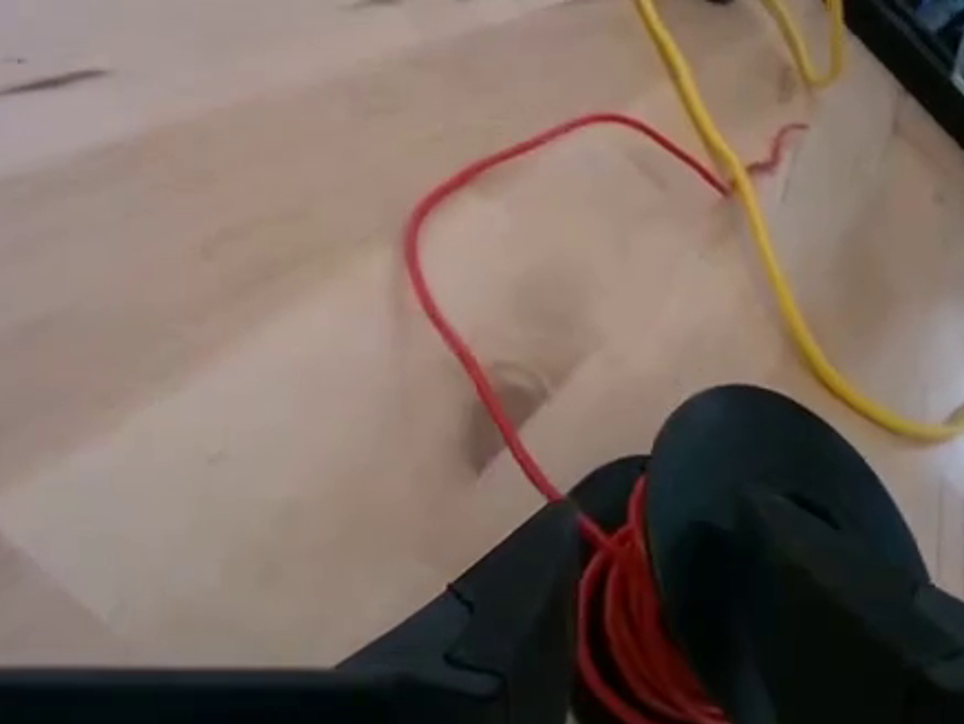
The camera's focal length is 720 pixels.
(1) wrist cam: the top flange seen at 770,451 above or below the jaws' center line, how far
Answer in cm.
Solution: up: 0.7 cm
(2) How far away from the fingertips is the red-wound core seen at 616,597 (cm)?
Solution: around 1.2 cm
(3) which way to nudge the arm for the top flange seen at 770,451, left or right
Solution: right
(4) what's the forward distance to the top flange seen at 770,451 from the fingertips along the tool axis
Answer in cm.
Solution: around 1.5 cm
